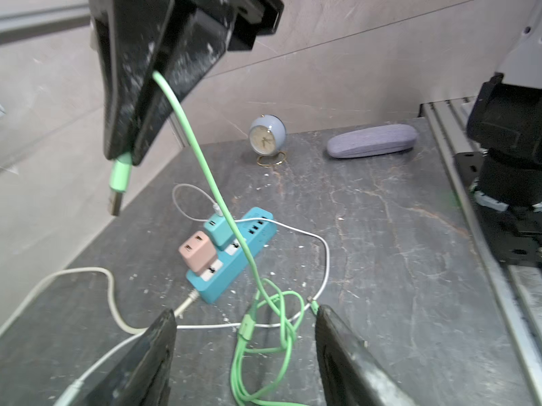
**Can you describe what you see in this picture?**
A black gripper holds the plug end of a cable above a grey marbled surface, where a power strip with chargers, a small round object on a stand and an elongated rounded case are sitting.

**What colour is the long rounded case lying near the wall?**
It is greyish purple.

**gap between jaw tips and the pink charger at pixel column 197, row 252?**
About 225 mm

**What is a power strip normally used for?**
It is used to supply electricity to several devices from one wall outlet.

